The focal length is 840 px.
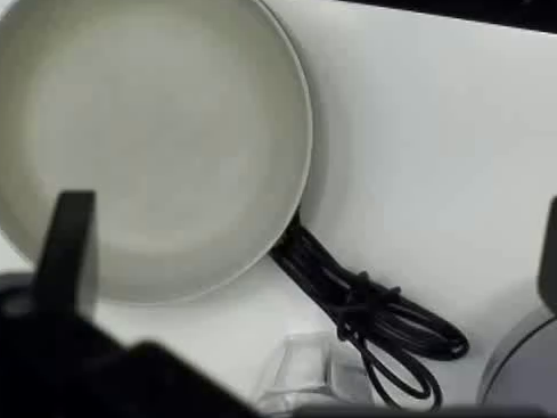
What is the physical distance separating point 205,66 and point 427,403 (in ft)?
0.83

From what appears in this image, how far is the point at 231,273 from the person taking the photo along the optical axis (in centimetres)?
51.7

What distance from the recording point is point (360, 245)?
0.55 metres

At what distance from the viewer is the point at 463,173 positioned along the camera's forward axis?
536mm

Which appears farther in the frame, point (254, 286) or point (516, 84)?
point (254, 286)

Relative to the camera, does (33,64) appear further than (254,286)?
No

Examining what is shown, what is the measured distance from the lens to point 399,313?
0.53m

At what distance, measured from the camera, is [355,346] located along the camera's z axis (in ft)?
1.78

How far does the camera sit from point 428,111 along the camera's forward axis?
1.739 feet

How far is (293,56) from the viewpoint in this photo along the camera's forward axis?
0.49 meters

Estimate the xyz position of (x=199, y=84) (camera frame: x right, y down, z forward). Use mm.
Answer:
(-51, -80, 531)

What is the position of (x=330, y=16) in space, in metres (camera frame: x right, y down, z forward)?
(0.032, -0.121, 0.525)

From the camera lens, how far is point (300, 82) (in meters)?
0.50

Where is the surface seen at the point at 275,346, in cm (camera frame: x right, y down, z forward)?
(-0.4, 9.1, 56.9)

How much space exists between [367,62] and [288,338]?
0.617ft

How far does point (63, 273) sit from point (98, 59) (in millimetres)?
429

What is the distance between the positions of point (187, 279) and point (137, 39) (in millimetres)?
158

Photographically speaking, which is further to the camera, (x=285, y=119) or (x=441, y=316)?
(x=441, y=316)

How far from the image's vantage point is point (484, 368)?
54.3cm

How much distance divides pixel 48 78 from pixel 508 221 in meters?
0.30

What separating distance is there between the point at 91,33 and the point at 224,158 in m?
0.12
